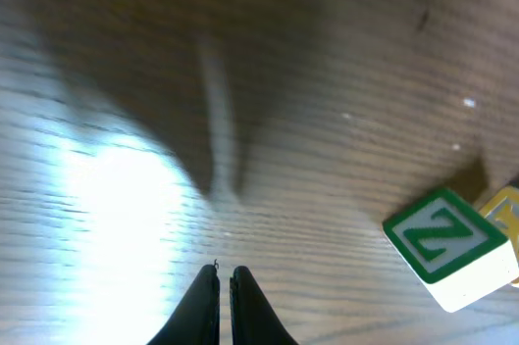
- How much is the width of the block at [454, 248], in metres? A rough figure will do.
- Measured across, the block at [454, 248] comes to 0.03 metres.
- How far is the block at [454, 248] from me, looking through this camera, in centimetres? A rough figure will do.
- The camera sees the block at [454, 248] at a depth of 11 centimetres.
